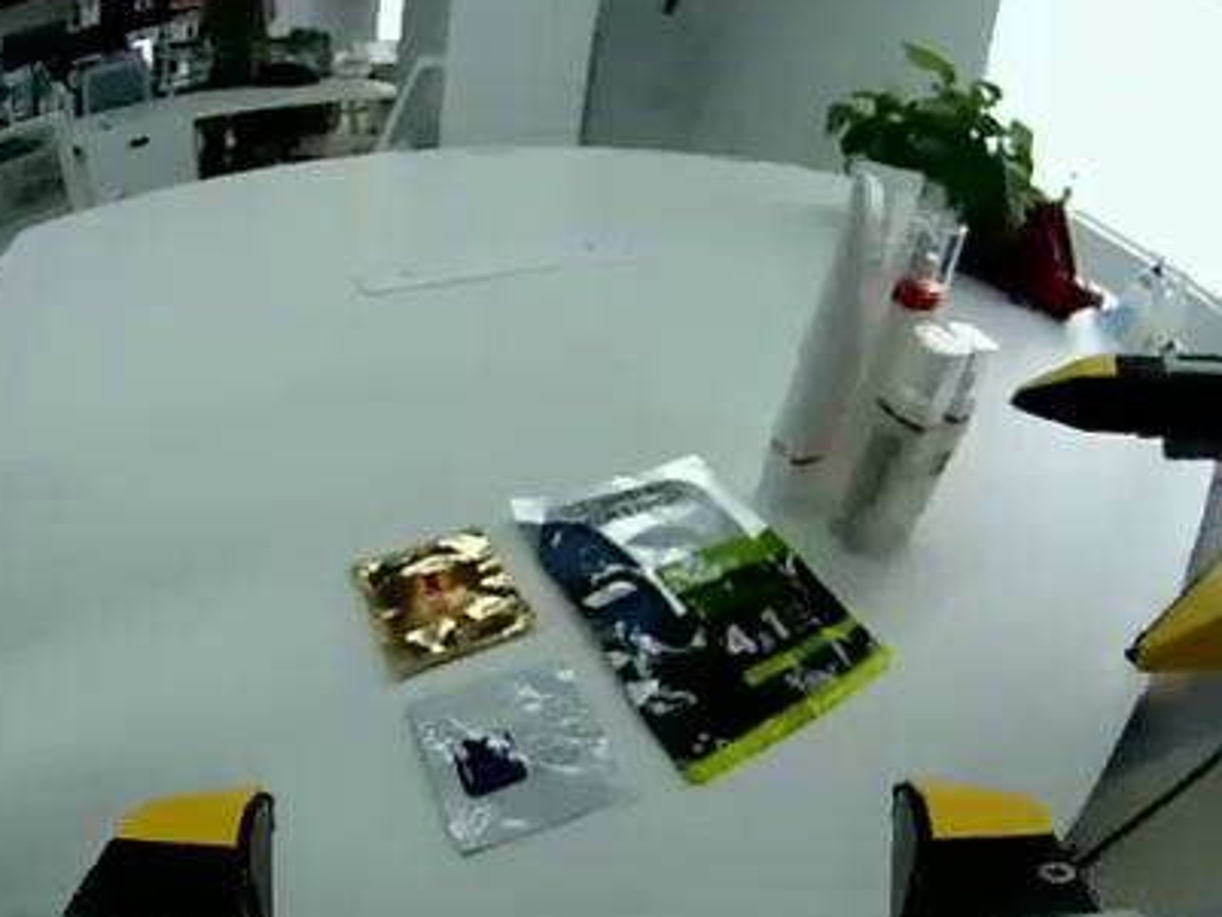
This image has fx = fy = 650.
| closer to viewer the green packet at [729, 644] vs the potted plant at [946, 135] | the green packet |
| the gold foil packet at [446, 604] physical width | 6.0cm |
